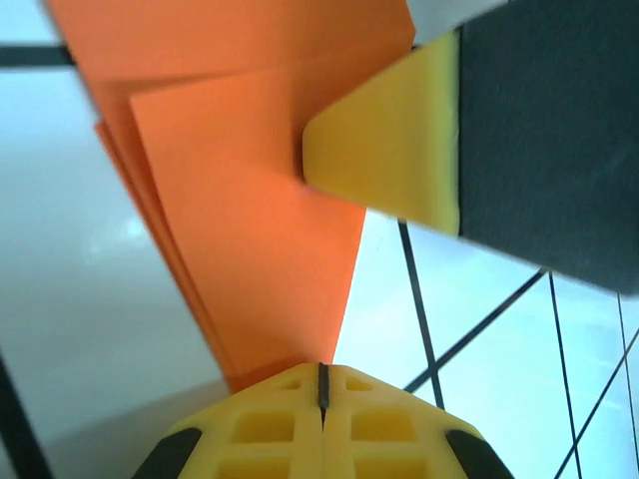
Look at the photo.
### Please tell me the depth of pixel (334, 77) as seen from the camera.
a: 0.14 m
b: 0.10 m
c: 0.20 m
b: 0.10 m

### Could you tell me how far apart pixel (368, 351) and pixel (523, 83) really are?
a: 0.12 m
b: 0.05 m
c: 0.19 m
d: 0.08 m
d: 0.08 m

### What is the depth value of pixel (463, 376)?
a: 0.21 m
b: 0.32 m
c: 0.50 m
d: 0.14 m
d: 0.14 m

